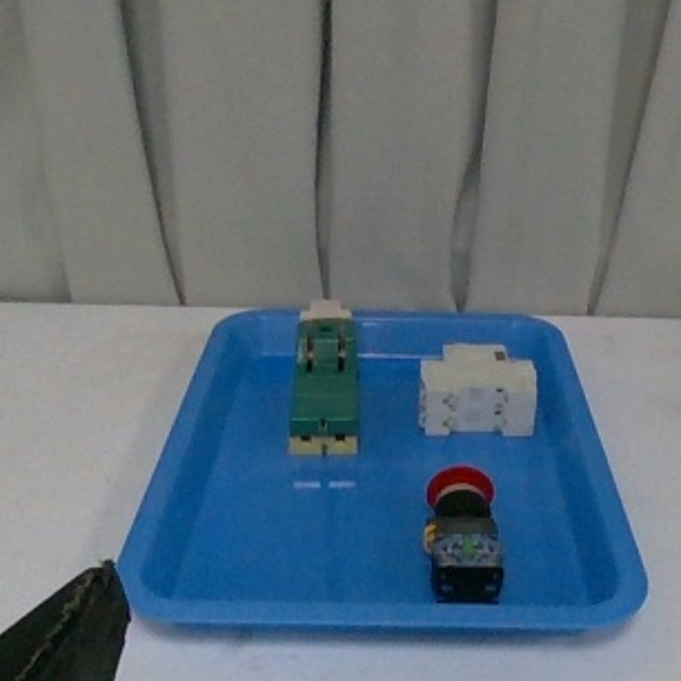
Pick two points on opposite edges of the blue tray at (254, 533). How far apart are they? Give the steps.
True size ~ 25.7 cm
Edges: (156, 466), (610, 476)
Apparent size = sqrt((610 - 156)**2 + (476 - 466)**2) = 454 px
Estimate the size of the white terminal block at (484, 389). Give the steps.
True size ~ 7.4 cm
Edges: (421, 389), (535, 389)
Apparent size = 535 - 421 = 114 px
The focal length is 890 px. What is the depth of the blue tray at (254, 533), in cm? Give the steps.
Depth = focal length * true size / apparent size = 890 * 25.7 / 454 = 50.4 cm
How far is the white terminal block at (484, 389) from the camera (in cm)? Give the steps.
Depth = focal length * true size / apparent size = 890 * 7.4 / 114 = 57.8 cm
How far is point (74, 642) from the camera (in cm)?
8.6
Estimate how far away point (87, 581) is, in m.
0.092
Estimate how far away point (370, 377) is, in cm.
66.0
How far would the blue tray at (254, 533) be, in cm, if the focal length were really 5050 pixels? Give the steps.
Depth = focal length * true size / apparent size = 5050 * 25.7 / 454 = 285.9 cm
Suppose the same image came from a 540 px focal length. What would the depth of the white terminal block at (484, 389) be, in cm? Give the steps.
Depth = focal length * true size / apparent size = 540 * 7.4 / 114 = 35.1 cm
